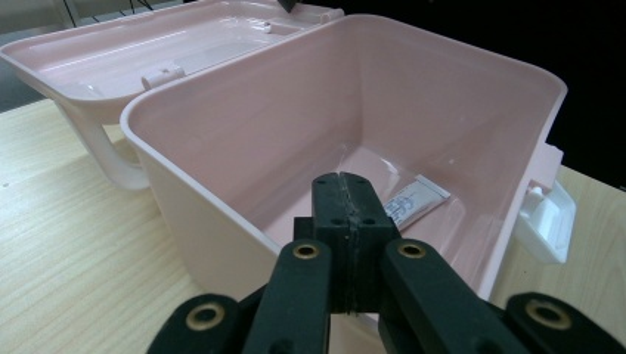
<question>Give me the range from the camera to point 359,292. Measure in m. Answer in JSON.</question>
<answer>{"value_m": 0.080}</answer>
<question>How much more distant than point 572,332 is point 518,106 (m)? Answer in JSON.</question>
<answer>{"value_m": 0.168}</answer>
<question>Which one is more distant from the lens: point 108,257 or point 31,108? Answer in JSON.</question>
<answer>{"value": "point 31,108"}</answer>
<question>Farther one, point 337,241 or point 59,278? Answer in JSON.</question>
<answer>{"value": "point 59,278"}</answer>
